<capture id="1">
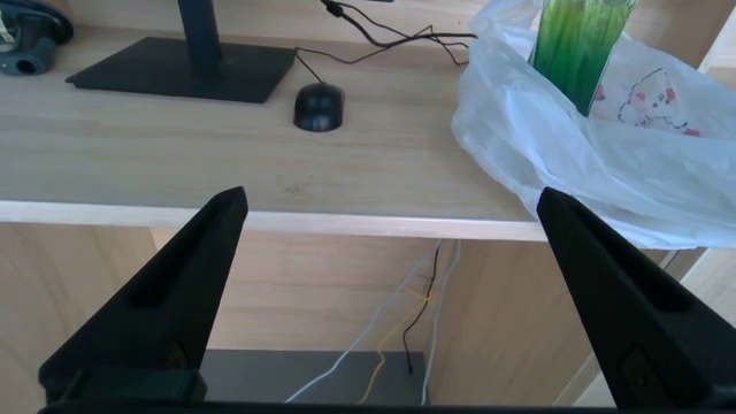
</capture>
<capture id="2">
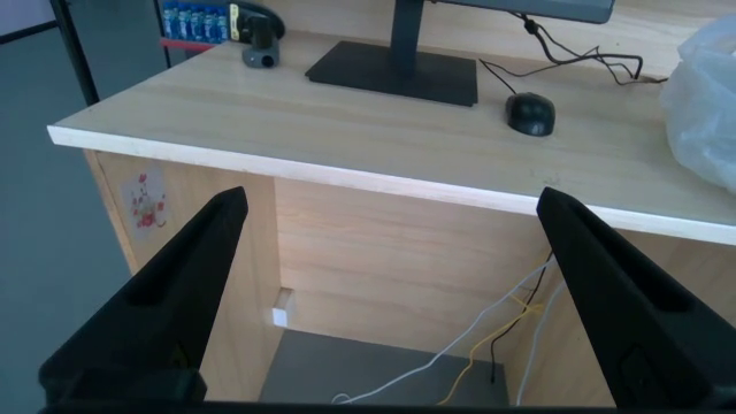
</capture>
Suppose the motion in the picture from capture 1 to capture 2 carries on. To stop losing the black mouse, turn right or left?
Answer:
right
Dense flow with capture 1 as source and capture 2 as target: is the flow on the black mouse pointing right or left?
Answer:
right
